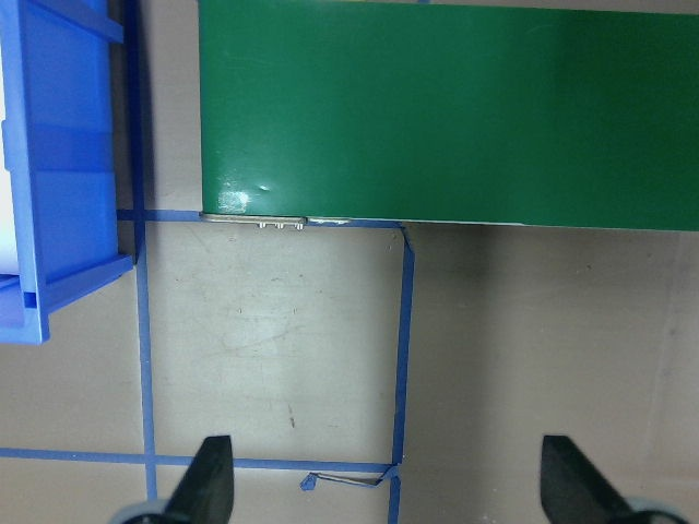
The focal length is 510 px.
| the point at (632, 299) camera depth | 46.0 centimetres |
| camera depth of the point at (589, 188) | 37.1 centimetres |
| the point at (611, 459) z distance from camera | 49.0 centimetres |
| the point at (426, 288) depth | 45.9 centimetres |
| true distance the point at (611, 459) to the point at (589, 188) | 28.3 centimetres |
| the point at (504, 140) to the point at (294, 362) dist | 26.8 centimetres |
